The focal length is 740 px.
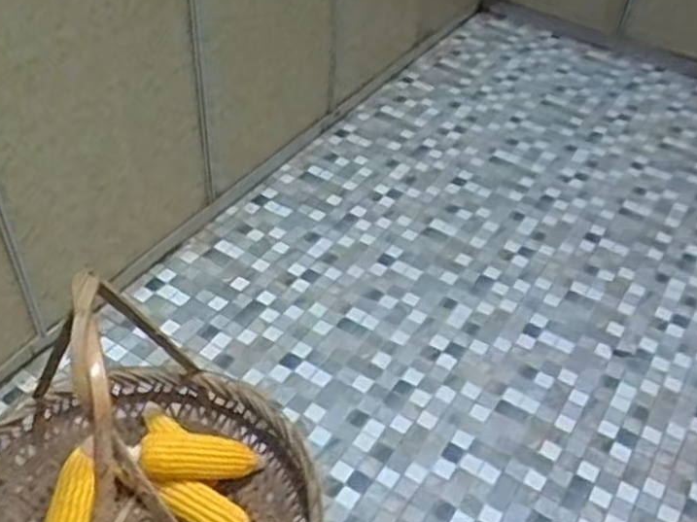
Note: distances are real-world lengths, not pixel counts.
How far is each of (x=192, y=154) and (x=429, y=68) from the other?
803 millimetres

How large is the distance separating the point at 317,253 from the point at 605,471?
618 millimetres

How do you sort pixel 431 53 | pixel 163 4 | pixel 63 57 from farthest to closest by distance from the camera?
1. pixel 431 53
2. pixel 163 4
3. pixel 63 57

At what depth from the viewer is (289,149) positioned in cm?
156.2

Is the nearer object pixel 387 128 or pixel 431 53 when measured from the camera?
pixel 387 128

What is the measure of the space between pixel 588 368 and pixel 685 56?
3.382 feet

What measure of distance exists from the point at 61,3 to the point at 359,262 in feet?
2.18

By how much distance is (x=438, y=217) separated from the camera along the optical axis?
4.794 feet

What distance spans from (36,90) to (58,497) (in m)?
0.51

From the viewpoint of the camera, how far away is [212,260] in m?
1.35

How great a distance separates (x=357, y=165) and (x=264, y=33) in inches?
14.01

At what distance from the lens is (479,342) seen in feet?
4.08

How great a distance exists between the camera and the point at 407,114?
5.652ft

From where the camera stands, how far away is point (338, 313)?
127.8cm

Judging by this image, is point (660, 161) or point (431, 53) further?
point (431, 53)

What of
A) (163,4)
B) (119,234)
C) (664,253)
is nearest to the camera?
(163,4)

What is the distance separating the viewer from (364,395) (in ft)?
3.78

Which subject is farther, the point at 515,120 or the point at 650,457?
the point at 515,120

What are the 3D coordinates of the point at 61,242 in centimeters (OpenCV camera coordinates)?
(-42.0, -2.7, 109.7)

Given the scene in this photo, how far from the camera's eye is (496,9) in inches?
80.11

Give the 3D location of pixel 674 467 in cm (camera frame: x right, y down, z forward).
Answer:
(47.4, 30.0, 107.5)

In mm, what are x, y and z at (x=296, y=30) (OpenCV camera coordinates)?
(-96, -429, 1388)

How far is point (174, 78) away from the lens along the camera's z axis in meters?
1.16
